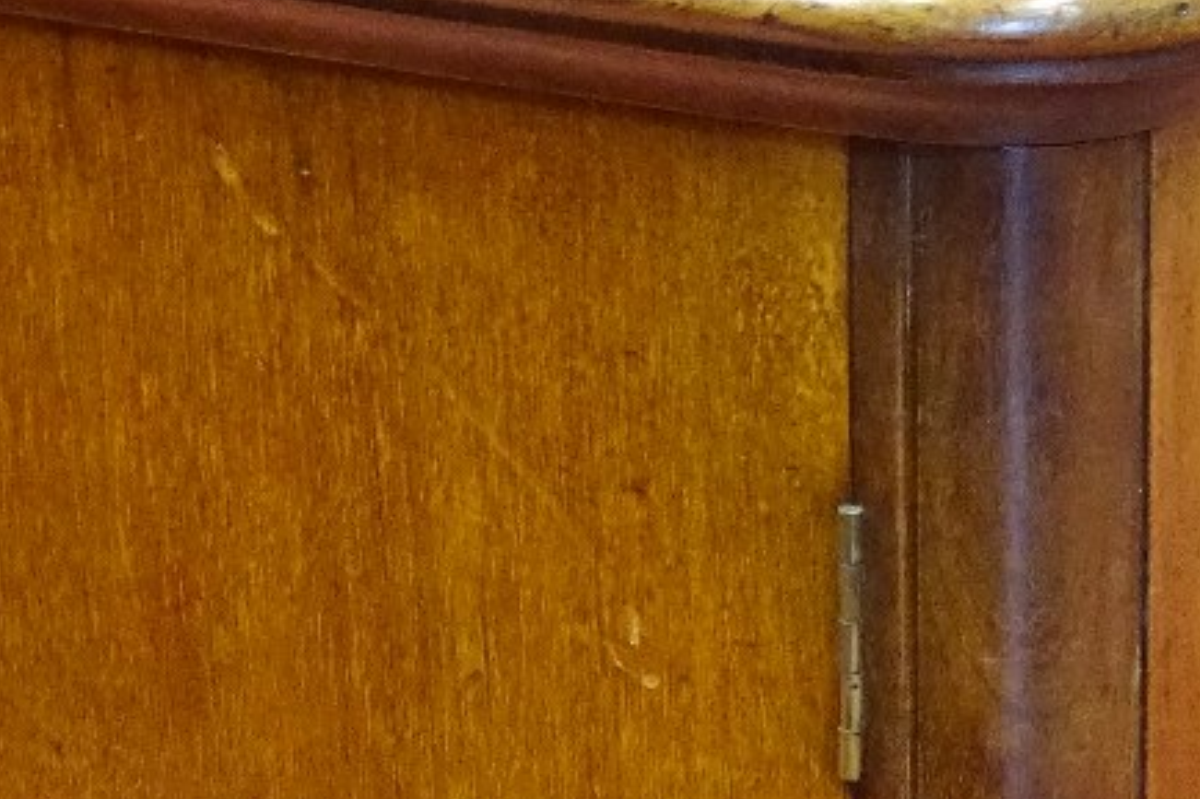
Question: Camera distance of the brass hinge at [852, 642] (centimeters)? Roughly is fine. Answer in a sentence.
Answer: The estimated depth of the brass hinge at [852, 642] from the camera is 136 centimeters.

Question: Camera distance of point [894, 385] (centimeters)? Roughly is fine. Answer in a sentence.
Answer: The estimated depth of point [894, 385] from the camera is 134 centimeters.

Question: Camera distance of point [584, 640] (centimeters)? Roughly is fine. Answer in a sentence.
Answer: The estimated depth of point [584, 640] from the camera is 141 centimeters.

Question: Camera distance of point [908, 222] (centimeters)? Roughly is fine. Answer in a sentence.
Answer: The estimated depth of point [908, 222] from the camera is 133 centimeters.

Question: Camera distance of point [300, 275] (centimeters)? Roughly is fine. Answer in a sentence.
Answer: The estimated depth of point [300, 275] from the camera is 145 centimeters.

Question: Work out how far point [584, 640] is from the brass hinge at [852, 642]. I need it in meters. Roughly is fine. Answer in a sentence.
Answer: A straight line from point [584, 640] to the brass hinge at [852, 642] would be 0.09 meters long.

